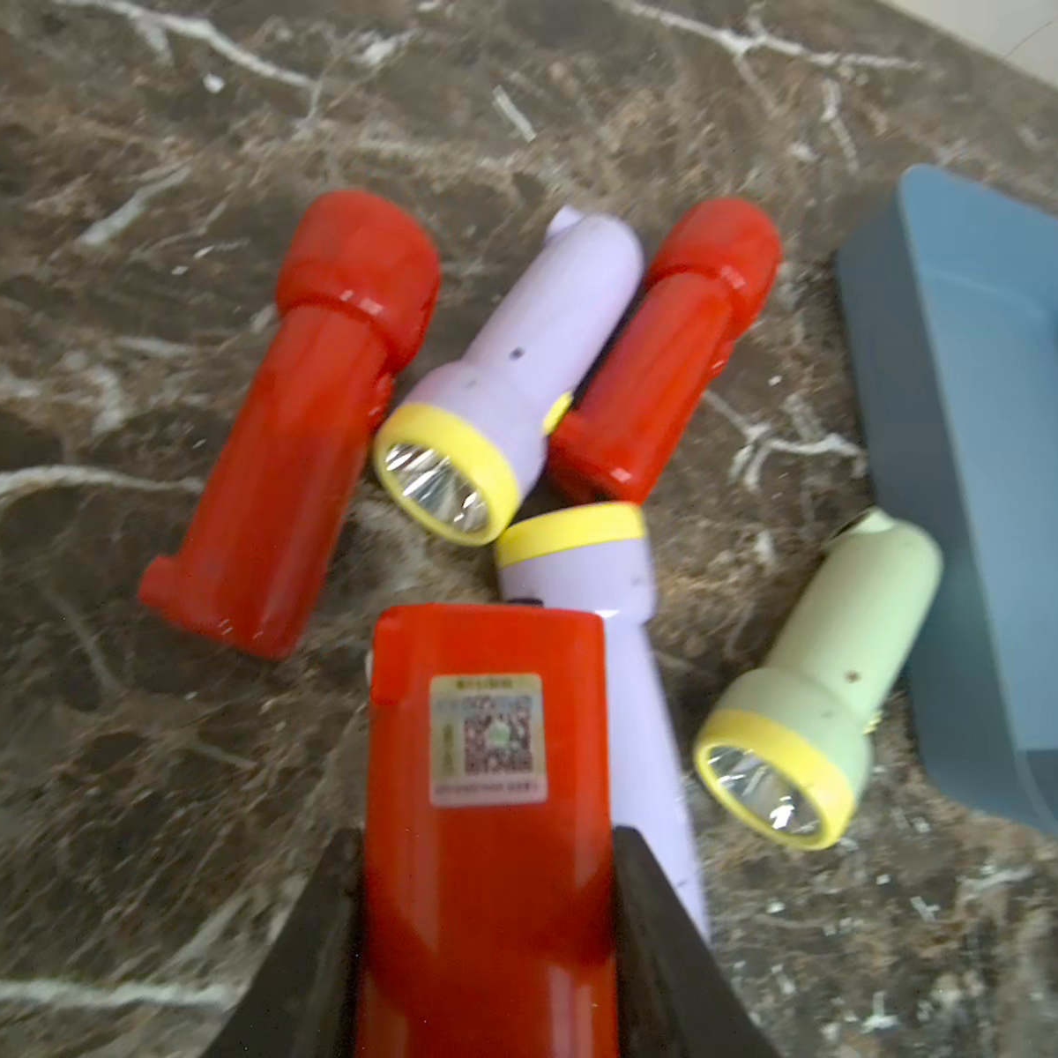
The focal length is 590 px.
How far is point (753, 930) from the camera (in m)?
0.200
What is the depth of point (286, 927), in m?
0.073
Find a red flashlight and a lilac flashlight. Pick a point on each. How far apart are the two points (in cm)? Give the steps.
Red flashlight: at (239, 582), depth ~ 14.3 cm
Lilac flashlight: at (463, 443), depth ~ 15.7 cm
Difference in the image plane ~ 6.3 cm
Depth difference = 15.7 - 14.3 = 1.4 cm
Distance = sqrt(difference in the image plane**2 + depth difference**2) = sqrt(6.3**2 + 1.4**2) = 6.5 cm
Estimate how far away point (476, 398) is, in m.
0.162
